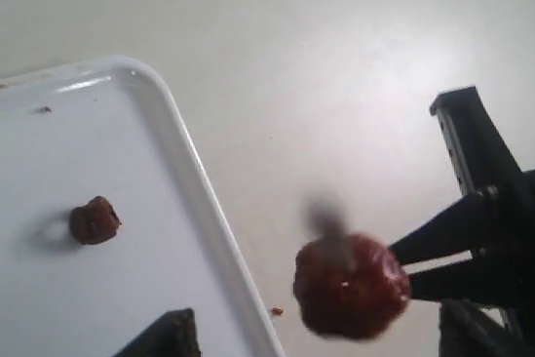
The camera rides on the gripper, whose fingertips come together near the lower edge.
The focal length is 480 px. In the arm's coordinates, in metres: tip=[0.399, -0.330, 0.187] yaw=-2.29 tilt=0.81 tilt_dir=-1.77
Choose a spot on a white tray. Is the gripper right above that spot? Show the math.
White tray: at (113, 140)
Going straight down, the gripper lands at: (68, 271)
Error right in the picture ≈ 0.026 m
Error up in the picture ≈ 0.076 m
Picture right, in the arm's axes = (cos(yaw), sin(yaw)) = (cos(-2.29), sin(-2.29)) = (-0.659, -0.752)
Picture up, in the arm's axes = (-sin(yaw), cos(yaw)) = (0.752, -0.659)
Move = error right · picture right + error up · picture up = 0.026 · (-0.659, -0.752) + 0.076 · (0.752, -0.659) = (0.040, -0.070) m
Target = tip + move = (0.399, -0.330) + (0.040, -0.070) = (0.439, -0.400) m
Distance to move = √(0.040² + (-0.070)²) = 0.081 m
Lined up (within 0.02 m)? 0.081 ≥ 0.02, so no
